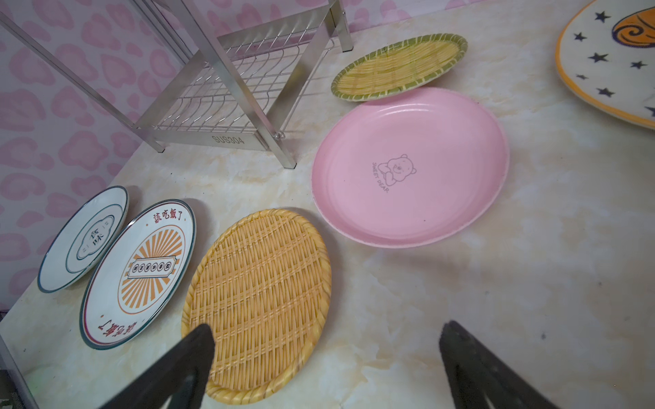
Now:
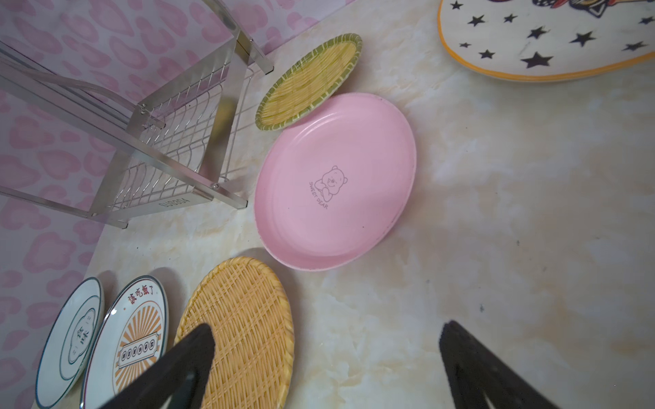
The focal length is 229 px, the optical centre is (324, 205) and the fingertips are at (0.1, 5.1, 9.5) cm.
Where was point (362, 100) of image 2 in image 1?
[454, 99]
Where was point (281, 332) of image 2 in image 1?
[315, 292]
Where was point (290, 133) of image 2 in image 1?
[365, 110]
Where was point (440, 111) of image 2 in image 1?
[534, 134]
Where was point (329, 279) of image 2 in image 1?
[374, 260]
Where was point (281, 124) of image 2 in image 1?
[364, 97]
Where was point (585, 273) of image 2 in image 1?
out of view
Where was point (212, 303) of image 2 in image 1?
[243, 246]
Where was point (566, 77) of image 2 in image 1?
out of view
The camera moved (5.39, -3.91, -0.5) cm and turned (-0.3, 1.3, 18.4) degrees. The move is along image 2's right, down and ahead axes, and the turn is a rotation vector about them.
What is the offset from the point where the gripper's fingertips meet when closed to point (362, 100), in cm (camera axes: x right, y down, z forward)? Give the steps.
In image 1: (454, 99)
Lens distortion: small
Without the rotation = (454, 99) rotated by (0.3, -1.3, -18.4) degrees = (408, 64)
Parallax in x = 408 - 362 = 46 px
Pixels from centre = 408 - 324 = 84 px
Depth = (focal length * move right - pixels from centre * move ahead) / parallax = (229 * 5.39 - 84 * (-0.5)) / 46 = (1234.31 - (-42)) / 46 = 1276.31 / 46 = 27.7 cm
Right of the camera ~ 4.5 cm
Down from the camera ~ -11.8 cm
Offset = (right, down, depth) - fingertips = (4.5, -11.8, 27.7) - (0.1, 5.1, 9.5) = (4.4, -16.9, 18.2) cm
Between the fingers? no
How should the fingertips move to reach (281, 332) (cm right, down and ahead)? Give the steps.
In image 1: (315, 292)
Lens distortion: small
Without the rotation = (315, 292) rotated by (0.3, -1.3, -18.4) degrees = (338, 290)
Parallax in x = 338 - 281 = 57 px
Pixels from centre = 338 - 324 = 14 px
Depth = (focal length * move right - pixels from centre * move ahead) / parallax = (229 * 5.39 - 14 * (-0.5)) / 57 = (1234.31 - (-7)) / 57 = 1241.31 / 57 = 21.8 cm
Right of the camera ~ -4.1 cm
Down from the camera ~ 11.2 cm
Offset = (right, down, depth) - fingertips = (-4.1, 11.2, 21.8) - (0.1, 5.1, 9.5) = (-4.2, 6.1, 12.3) cm
Between the fingers? no
